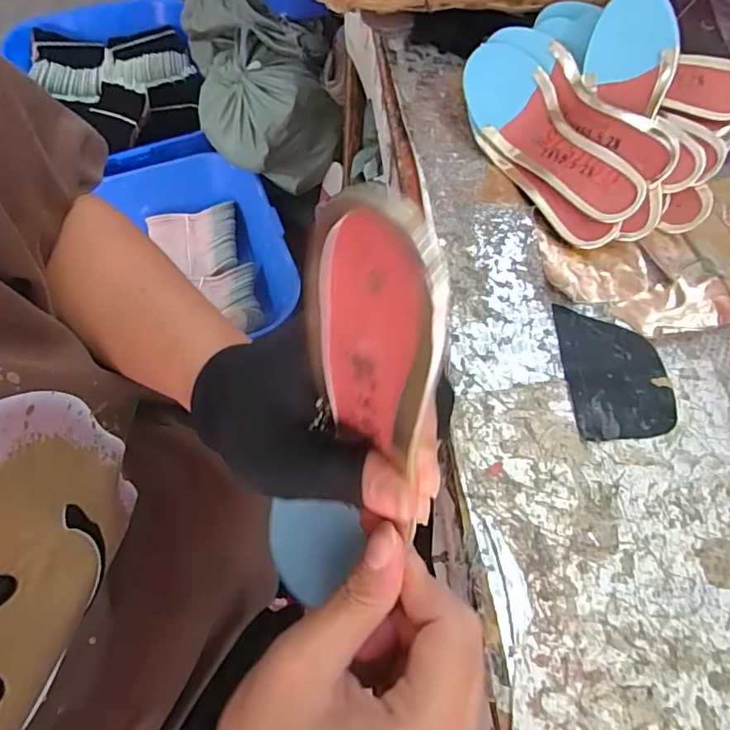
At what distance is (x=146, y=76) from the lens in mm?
1437

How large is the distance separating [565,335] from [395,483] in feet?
0.992

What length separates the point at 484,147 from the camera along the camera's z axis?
1.636 ft

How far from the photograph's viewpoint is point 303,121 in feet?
3.788

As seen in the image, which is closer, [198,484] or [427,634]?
[427,634]

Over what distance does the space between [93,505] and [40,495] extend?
1.50 inches

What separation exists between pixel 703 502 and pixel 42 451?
410mm

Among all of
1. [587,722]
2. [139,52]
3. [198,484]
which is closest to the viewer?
[587,722]

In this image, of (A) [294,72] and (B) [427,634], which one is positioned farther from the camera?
(A) [294,72]

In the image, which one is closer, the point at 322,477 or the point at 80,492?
the point at 322,477

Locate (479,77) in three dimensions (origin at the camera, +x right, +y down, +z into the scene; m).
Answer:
(0.106, -0.265, 0.484)

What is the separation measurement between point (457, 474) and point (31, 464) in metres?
0.259

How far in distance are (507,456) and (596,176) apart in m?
0.253

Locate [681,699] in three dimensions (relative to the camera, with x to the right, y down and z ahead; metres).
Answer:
(0.189, 0.200, 0.320)

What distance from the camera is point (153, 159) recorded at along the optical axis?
124.4 centimetres

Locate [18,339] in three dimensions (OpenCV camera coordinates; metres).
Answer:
(-0.156, -0.012, 0.233)

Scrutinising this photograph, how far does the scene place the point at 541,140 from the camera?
1.569ft

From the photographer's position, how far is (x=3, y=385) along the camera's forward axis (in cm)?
21.1

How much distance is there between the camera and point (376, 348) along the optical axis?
0.151 m

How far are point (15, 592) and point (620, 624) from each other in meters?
0.336

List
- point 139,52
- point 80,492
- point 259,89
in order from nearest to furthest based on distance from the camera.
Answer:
point 80,492 → point 259,89 → point 139,52

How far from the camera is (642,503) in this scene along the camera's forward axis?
1.213ft

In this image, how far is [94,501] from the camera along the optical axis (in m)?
0.267
